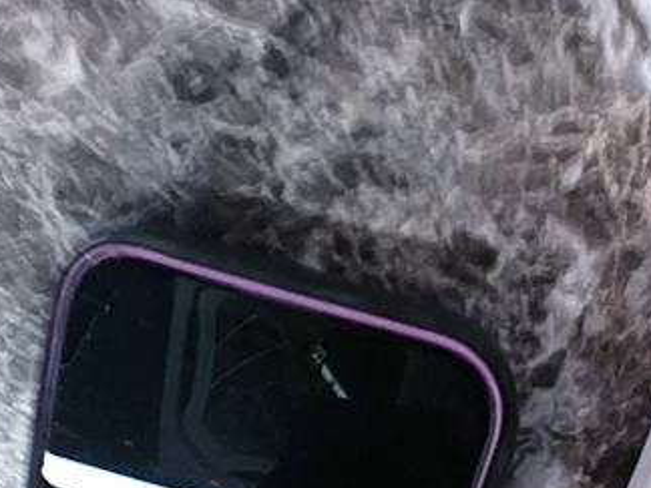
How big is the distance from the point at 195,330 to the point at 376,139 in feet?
0.132

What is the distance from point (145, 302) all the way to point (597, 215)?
2.78 inches

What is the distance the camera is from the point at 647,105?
3.85 inches

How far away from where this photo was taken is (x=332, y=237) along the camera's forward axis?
0.109 metres

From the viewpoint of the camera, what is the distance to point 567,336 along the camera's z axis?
0.102m

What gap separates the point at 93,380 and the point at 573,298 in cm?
7.7

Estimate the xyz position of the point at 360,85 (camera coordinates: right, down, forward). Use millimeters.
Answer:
(5, -25, 107)

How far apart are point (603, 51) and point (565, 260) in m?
0.033

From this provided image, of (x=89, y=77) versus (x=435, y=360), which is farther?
(x=89, y=77)

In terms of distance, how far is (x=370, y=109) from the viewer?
10.6 centimetres

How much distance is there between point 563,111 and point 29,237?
9.5 cm

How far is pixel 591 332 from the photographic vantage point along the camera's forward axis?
10.1 centimetres

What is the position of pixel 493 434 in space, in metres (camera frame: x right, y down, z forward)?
(0.024, 0.027, 0.095)

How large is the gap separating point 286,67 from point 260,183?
0.019 m

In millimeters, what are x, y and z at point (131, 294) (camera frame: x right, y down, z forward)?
(-30, 8, 103)

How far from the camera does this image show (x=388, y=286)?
0.352 ft

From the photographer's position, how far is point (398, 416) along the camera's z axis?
0.097 meters

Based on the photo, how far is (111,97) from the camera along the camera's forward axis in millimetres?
115

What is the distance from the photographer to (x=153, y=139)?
11.4 cm

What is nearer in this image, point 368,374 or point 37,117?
point 368,374
